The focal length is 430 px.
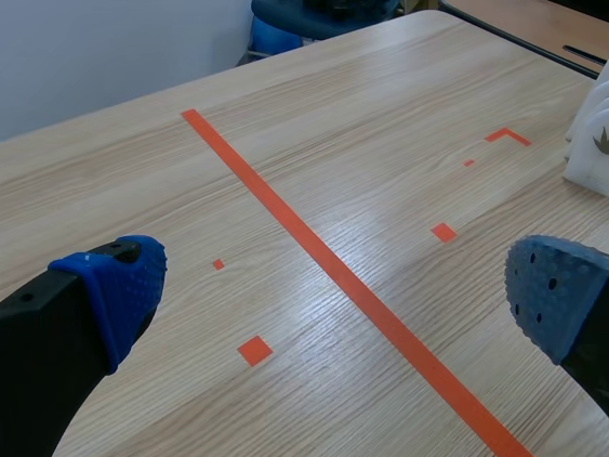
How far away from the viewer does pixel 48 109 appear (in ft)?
3.755

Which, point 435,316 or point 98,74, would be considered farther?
point 98,74

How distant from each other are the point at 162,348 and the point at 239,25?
5.330 ft

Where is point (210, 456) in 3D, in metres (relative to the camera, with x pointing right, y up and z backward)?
(-0.062, -0.150, -0.275)

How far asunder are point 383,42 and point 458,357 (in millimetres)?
522

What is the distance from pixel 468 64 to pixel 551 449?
53.7 centimetres

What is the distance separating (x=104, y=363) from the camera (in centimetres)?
9.4

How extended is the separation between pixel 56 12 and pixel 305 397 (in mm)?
1179

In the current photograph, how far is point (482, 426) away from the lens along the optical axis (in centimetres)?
29.4

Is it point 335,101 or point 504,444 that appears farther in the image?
point 335,101

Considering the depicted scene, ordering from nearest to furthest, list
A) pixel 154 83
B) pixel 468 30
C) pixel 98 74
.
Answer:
pixel 468 30 → pixel 98 74 → pixel 154 83

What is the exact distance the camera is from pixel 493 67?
25.08 inches

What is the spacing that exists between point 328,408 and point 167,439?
111 mm

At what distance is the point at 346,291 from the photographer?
0.364 m

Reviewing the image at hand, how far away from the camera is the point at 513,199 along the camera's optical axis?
45.0 cm

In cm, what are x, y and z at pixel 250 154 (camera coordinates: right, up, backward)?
(-6.1, 8.3, -48.2)

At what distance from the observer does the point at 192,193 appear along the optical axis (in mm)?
436

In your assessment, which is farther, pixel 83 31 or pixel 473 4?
pixel 83 31

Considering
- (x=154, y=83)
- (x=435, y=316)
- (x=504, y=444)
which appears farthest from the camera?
(x=154, y=83)

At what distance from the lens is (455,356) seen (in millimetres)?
328

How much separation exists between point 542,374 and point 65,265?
34.6 centimetres

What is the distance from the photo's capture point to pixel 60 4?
105.4 centimetres

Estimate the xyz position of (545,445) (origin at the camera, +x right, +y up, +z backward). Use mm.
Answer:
(165, -149, -286)
